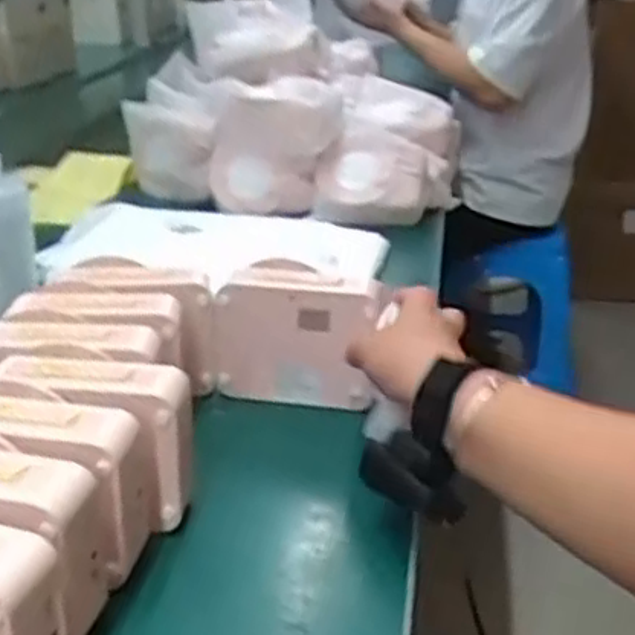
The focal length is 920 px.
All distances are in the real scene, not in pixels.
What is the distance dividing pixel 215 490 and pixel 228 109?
59.4cm

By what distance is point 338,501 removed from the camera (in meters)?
0.615

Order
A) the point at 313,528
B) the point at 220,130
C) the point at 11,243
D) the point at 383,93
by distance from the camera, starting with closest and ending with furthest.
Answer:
the point at 313,528, the point at 11,243, the point at 220,130, the point at 383,93

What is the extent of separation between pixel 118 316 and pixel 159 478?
0.441 ft

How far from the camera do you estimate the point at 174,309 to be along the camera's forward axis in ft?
2.103

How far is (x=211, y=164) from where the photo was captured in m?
1.130

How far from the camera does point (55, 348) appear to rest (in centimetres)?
58.3

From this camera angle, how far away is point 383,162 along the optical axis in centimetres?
110.3

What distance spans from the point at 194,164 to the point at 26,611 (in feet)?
2.811

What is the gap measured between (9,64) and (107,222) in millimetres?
1000

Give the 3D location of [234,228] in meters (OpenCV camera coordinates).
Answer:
(-0.098, -0.105, 1.082)

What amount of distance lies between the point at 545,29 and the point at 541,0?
0.068 metres

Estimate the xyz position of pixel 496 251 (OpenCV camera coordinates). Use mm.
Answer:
(395, -146, 2030)

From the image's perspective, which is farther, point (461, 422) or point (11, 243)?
point (11, 243)

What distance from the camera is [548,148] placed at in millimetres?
1857

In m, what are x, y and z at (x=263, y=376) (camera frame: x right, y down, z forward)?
(-0.042, 0.046, 0.709)

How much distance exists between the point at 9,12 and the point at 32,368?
1.531 m

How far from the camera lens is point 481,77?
5.734ft

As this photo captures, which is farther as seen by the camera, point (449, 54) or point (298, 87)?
point (449, 54)

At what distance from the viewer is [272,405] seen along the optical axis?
71.8 cm

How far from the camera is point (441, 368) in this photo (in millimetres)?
542

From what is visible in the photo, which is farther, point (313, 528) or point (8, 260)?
point (8, 260)

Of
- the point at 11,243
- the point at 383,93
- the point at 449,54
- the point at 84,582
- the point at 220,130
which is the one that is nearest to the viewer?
the point at 84,582
